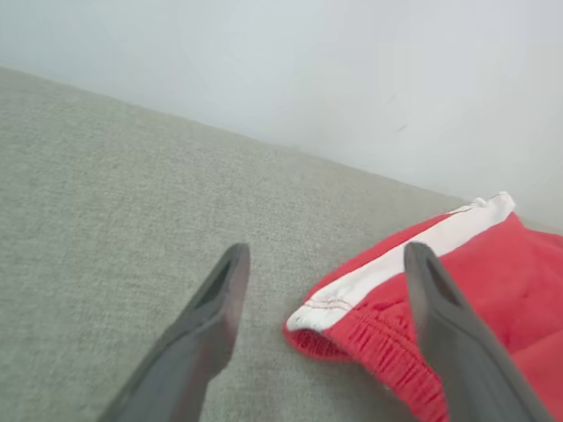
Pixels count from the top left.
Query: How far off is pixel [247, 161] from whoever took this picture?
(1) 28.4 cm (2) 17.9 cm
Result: 1
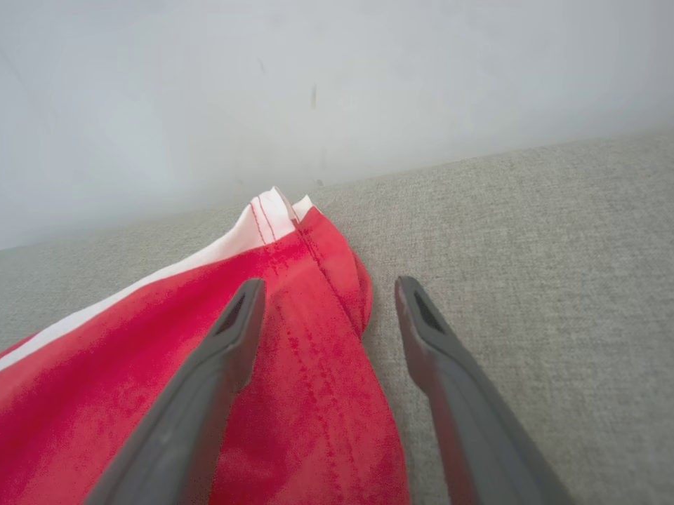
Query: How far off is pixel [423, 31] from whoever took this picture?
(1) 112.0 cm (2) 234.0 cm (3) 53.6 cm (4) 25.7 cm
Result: 4
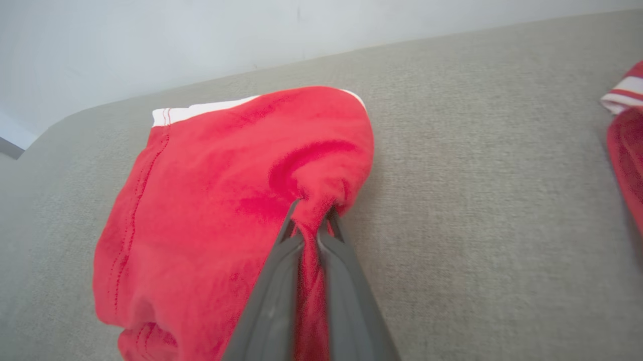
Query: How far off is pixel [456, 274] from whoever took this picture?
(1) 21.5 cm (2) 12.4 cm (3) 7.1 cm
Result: 2
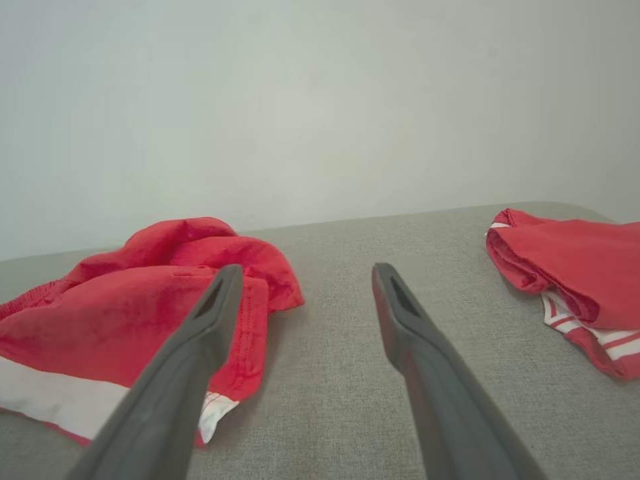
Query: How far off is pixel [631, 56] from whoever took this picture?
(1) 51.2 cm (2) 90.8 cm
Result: 1
